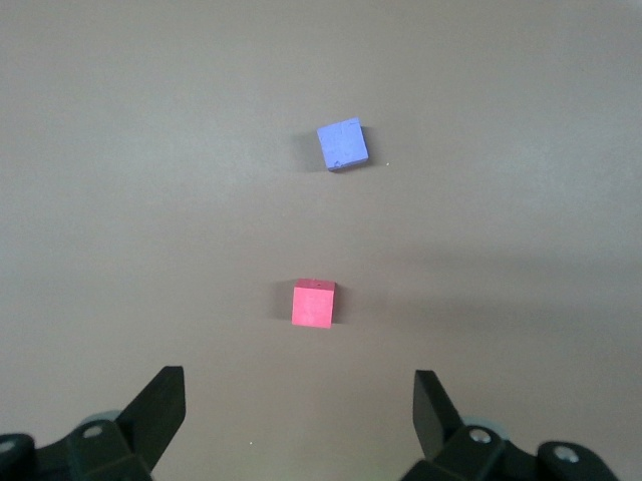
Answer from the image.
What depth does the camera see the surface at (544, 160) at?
About 59.9 centimetres.
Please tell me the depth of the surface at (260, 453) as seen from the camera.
68.1 centimetres from the camera.
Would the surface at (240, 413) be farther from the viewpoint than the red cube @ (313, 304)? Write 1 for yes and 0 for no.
1
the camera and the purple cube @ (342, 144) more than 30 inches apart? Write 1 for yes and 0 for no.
0
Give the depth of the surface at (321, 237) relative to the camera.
Depth: 62.8 centimetres.
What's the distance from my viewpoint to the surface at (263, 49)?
The depth is 59.5 centimetres.
